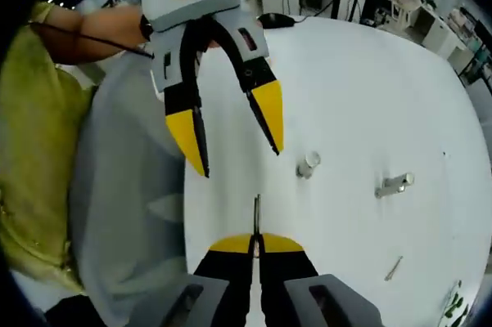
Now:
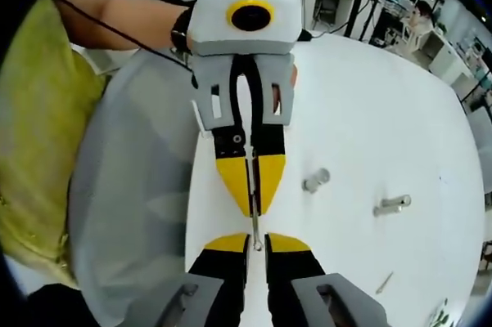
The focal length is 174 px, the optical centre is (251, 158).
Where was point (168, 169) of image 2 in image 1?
[161, 169]
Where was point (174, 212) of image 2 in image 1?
[172, 211]
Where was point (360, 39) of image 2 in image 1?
[349, 20]
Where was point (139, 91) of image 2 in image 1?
[125, 97]
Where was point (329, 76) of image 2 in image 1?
[315, 58]
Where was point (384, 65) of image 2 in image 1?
[373, 42]
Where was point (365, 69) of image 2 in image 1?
[353, 48]
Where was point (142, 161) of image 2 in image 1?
[135, 164]
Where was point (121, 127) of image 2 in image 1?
[111, 134]
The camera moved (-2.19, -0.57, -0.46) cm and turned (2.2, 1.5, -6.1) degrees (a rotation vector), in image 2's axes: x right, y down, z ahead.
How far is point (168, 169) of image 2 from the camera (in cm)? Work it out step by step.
In image 1: (161, 169)
Lens distortion: too large to triangulate
Depth by eye ≈ 26.8 cm
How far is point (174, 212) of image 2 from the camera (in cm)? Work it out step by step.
In image 1: (172, 211)
Lens distortion: too large to triangulate
Depth by eye ≈ 26.3 cm
